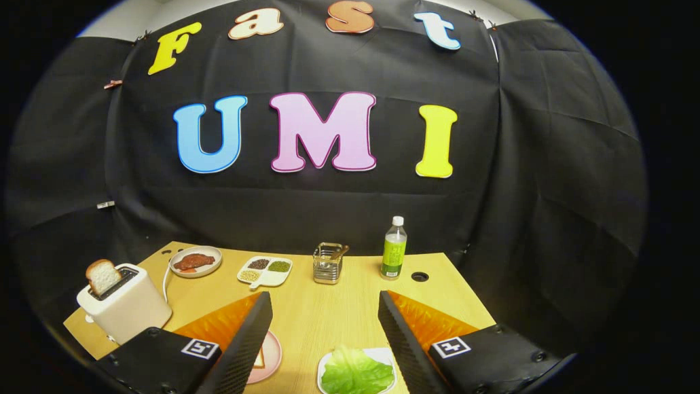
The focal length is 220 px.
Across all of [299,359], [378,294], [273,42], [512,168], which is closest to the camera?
[299,359]

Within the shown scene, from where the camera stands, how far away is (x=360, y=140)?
74.3 cm

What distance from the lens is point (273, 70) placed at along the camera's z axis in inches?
25.73

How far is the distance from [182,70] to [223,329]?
1.106 m

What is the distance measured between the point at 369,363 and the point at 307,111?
2.683ft

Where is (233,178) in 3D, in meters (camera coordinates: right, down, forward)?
(-0.429, -0.081, 0.746)

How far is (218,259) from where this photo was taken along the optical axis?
2.190ft

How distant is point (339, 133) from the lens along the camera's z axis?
2.399ft

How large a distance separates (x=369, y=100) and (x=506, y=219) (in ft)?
2.565

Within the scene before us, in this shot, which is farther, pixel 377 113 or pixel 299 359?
pixel 377 113

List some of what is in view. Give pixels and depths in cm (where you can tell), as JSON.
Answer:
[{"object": "leafy greens", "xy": [356, 373]}, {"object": "toaster", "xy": [123, 304]}, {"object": "pink plate", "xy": [269, 359], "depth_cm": 29.1}, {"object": "bread slice", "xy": [102, 276]}]

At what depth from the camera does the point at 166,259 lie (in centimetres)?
63.6

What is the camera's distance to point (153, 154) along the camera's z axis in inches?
27.05

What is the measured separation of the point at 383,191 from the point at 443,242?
1.276ft

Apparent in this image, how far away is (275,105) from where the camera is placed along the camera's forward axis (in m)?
0.687

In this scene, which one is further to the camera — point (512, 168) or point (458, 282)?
point (512, 168)

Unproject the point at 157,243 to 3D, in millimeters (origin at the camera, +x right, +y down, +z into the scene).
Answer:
(-979, 267, 801)

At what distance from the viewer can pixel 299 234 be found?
0.815 meters
